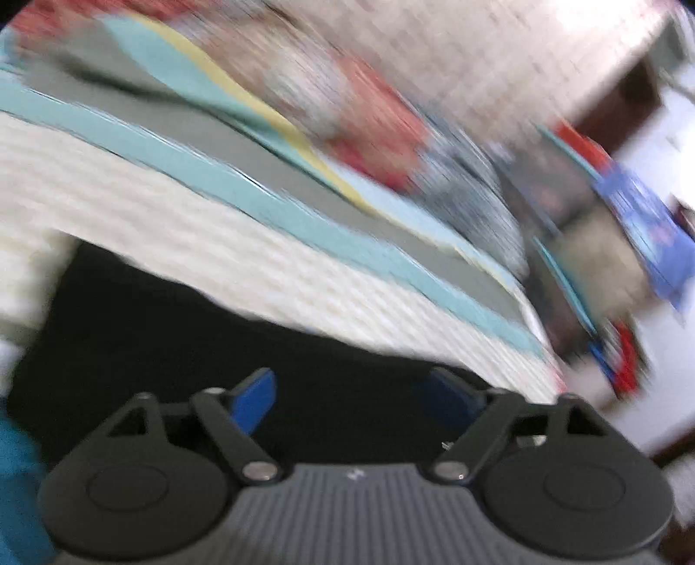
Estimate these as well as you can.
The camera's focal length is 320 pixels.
What's the z-distance of the flat black pants located at (174, 330) from the camera (cm)? If it isn't there, say n/a.
Answer:
Maybe 21.2 cm.
